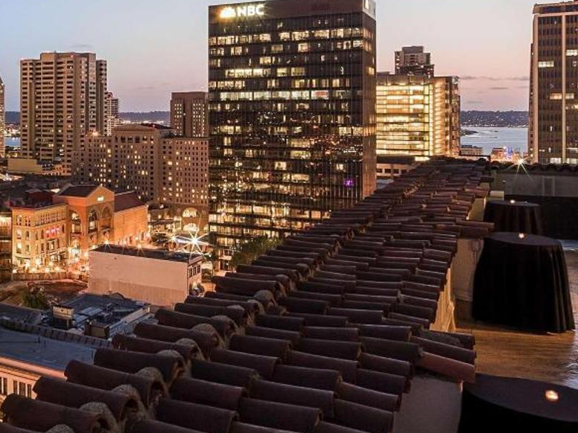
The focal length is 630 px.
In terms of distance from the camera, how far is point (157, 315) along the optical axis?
4.66 metres

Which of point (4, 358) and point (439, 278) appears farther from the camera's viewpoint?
point (4, 358)

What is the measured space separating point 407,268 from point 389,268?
16cm

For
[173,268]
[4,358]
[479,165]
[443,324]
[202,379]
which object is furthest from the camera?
[173,268]

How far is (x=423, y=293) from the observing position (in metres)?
5.40

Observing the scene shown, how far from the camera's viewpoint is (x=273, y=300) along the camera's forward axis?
201 inches

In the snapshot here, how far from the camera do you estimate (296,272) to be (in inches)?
227

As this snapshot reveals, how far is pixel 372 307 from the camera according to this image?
16.2ft

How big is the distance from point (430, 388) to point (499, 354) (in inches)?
135

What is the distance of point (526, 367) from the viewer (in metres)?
6.80

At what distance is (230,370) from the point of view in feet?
12.1

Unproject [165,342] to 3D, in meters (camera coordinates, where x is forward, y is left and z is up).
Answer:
(4.11, 0.73, -0.74)

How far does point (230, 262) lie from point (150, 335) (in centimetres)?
7028

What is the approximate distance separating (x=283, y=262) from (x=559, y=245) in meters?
3.80

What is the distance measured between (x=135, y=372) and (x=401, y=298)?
2297 mm

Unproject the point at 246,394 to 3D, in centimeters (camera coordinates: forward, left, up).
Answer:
(354, 20, -91)

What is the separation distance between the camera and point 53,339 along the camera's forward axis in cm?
3378

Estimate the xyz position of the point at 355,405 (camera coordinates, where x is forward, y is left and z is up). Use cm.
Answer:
(342, -36, -94)

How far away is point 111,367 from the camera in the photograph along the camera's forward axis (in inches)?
150

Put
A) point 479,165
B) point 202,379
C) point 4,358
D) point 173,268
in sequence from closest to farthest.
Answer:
1. point 202,379
2. point 479,165
3. point 4,358
4. point 173,268

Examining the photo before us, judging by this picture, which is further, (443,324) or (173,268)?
(173,268)

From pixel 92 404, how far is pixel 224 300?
2.07 m

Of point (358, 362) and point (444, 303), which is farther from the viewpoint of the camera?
point (444, 303)
